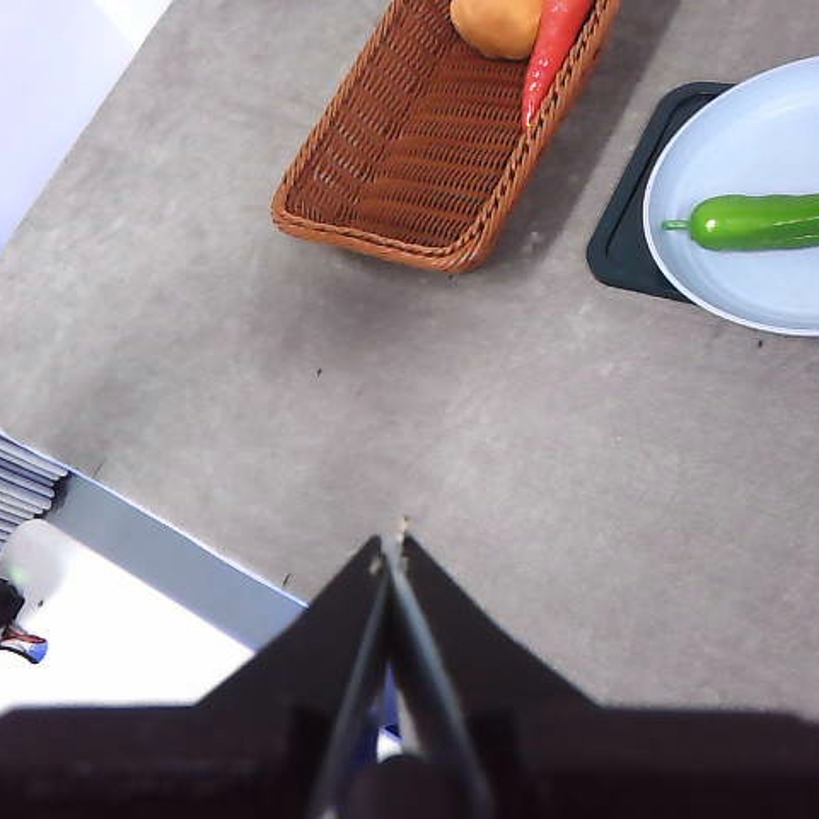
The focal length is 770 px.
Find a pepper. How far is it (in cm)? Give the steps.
Pixel: (724, 222)
Edge pixels: (791, 194), (796, 247)
Apparent span = √((796 - 791)² + (247 - 194)²) = 53 px
True span ≈ 2.9 cm
Distance = focal length × true span / apparent span = 770 × 2.9 / 53 = 42.1 cm
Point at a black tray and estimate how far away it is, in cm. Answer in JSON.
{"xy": [621, 263], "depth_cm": 49.7}
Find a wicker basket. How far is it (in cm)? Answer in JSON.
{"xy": [408, 174], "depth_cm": 60.2}
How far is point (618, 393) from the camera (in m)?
0.47
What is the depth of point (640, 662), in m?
0.40
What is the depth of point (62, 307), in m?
0.76
